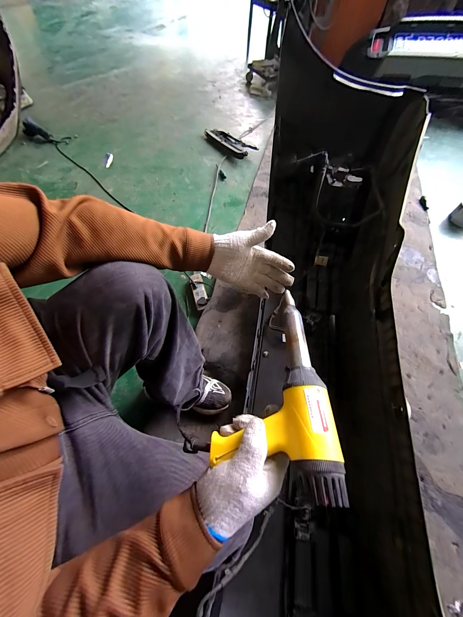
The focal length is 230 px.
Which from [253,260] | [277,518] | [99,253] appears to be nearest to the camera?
[99,253]

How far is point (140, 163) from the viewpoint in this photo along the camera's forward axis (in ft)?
4.672

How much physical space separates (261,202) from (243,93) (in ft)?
5.476

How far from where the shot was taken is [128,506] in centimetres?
38.1

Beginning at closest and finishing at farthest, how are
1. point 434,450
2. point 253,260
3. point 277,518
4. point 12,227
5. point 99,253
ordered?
point 12,227 < point 99,253 < point 253,260 < point 277,518 < point 434,450

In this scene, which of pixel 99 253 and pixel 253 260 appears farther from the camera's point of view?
pixel 253 260

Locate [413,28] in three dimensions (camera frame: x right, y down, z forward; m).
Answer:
(1.321, -2.059, 1.598)

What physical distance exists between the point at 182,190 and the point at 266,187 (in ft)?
1.663

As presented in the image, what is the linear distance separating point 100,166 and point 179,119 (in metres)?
0.925

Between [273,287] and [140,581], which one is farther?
[273,287]

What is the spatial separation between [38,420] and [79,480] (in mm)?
201

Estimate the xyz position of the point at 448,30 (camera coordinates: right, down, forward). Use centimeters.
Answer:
(152.7, -198.4, 155.9)

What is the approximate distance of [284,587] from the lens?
56.1 cm

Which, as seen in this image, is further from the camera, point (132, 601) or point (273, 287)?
point (273, 287)

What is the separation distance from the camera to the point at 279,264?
0.471 meters

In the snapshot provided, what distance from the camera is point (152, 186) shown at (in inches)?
52.56

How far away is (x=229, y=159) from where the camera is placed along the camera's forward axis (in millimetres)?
1486

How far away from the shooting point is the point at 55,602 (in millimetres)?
258

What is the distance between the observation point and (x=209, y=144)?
1592 millimetres

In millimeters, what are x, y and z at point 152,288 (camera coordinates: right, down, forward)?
(-133, -36, 366)

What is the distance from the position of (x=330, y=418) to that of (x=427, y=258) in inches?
47.03

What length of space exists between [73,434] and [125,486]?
0.398 feet

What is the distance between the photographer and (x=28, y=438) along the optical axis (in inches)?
8.41
